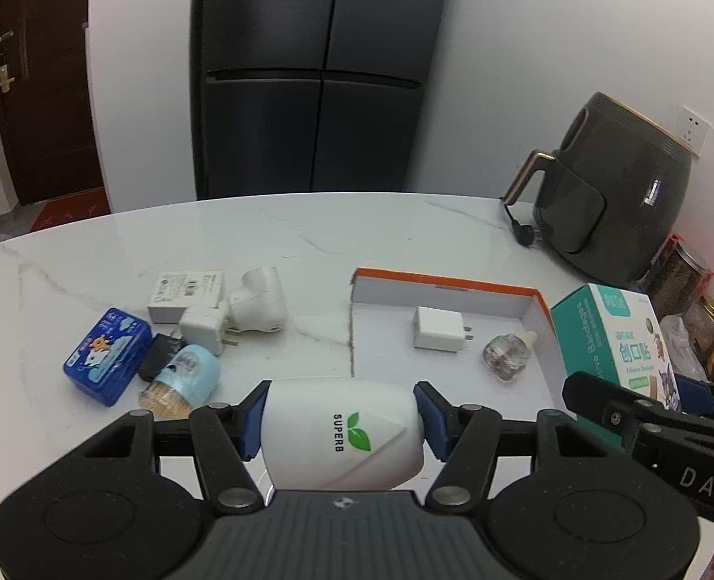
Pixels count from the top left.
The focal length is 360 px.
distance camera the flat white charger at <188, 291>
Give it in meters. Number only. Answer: 0.341
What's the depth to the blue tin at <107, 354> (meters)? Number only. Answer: 0.263
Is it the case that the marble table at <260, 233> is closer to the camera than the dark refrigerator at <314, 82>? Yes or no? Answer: yes
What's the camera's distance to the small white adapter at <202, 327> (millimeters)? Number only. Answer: 297
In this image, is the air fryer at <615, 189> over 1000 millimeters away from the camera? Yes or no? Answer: no
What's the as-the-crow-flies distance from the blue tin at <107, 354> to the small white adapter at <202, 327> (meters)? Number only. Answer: 0.094
